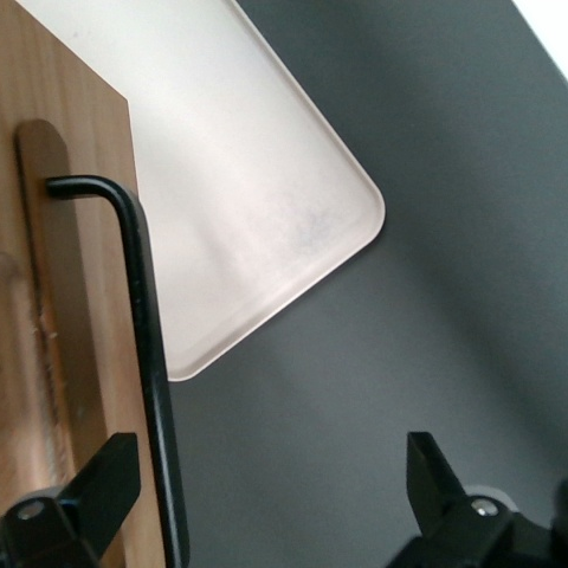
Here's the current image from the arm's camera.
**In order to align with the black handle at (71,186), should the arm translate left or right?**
left

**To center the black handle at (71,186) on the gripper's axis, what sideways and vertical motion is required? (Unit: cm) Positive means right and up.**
-6.9, 8.6

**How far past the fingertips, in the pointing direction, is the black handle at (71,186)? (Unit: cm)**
1.4

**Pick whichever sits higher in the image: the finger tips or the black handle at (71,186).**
the black handle at (71,186)

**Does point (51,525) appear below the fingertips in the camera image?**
yes

